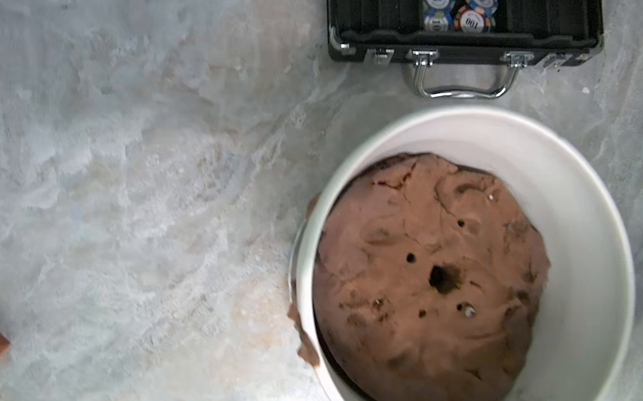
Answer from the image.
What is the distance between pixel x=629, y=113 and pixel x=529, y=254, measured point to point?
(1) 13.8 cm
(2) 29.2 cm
(2) 29.2 cm
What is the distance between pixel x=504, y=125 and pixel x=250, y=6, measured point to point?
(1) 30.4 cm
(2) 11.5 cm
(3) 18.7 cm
(1) 30.4 cm
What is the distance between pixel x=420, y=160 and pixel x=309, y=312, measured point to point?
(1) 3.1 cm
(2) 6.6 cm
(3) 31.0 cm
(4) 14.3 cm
(4) 14.3 cm
